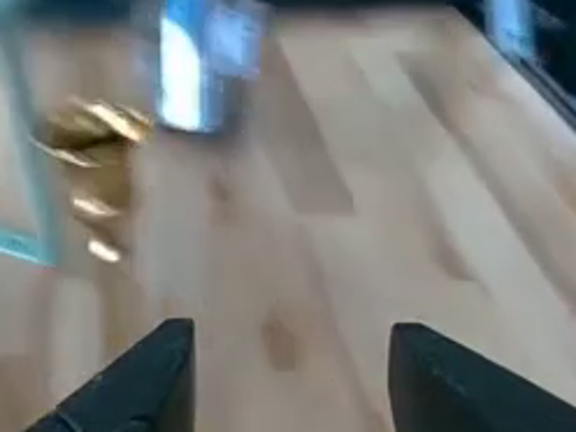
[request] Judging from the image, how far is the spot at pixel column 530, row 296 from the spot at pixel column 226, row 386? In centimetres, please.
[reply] approx 17.7 centimetres
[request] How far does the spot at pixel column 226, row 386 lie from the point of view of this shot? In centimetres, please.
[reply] Approximately 34.6 centimetres.
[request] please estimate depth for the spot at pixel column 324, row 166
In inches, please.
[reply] The depth is 19.6 inches.
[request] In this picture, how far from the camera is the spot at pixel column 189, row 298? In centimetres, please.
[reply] Its depth is about 39.1 centimetres.
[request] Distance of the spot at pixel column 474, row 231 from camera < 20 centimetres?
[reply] no
